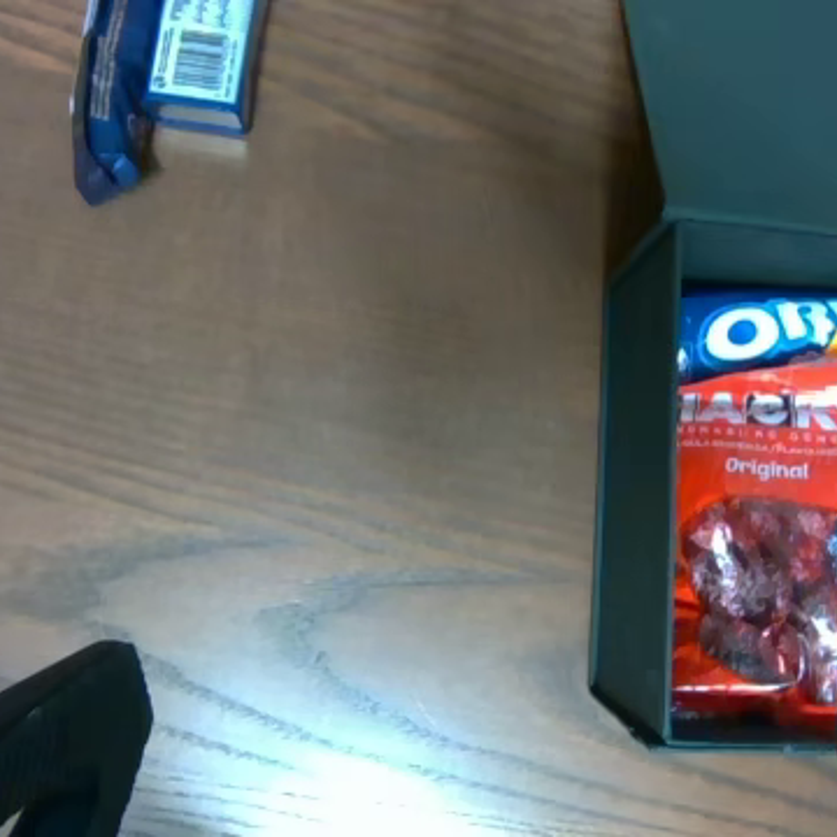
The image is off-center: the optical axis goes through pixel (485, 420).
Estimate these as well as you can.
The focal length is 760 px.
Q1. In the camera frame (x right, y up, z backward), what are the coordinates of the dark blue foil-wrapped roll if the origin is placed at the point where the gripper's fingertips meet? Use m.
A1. (-0.148, 0.150, -0.203)

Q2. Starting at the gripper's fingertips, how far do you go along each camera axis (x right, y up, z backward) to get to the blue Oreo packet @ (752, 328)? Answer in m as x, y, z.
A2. (0.107, 0.070, -0.207)

